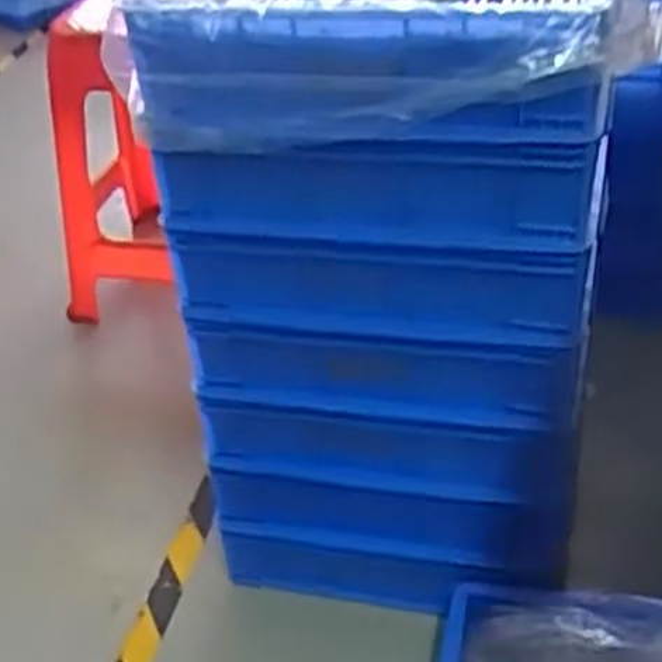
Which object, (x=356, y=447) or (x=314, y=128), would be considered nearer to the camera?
(x=314, y=128)

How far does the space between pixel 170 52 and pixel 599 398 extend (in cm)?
59.6

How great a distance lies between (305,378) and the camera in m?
1.12

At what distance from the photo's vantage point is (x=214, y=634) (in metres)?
1.29

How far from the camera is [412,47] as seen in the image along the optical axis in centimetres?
86.0

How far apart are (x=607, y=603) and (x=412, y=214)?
0.44m

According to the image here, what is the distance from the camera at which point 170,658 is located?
1265 mm

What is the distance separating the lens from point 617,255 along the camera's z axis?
136.7cm

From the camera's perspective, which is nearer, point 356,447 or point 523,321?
point 523,321

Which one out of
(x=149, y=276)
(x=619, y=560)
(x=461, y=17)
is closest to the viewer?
(x=461, y=17)

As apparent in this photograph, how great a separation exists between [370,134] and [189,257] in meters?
0.25

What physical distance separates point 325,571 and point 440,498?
0.628ft

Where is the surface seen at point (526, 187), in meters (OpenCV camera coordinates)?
(0.161, -0.117, 0.930)

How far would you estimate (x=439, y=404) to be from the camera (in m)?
1.08

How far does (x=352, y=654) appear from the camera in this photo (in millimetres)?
1208

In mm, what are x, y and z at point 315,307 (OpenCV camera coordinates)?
(-15, -23, 1065)

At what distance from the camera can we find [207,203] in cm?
104.3

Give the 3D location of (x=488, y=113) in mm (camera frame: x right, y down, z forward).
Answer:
(120, -167, 869)

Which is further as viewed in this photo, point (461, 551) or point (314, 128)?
point (461, 551)

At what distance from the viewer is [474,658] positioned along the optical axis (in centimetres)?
108.4

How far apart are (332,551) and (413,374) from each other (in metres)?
0.27

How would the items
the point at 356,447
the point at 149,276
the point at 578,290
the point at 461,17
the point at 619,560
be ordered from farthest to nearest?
the point at 149,276 → the point at 619,560 → the point at 356,447 → the point at 578,290 → the point at 461,17

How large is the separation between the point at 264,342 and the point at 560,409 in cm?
29.7
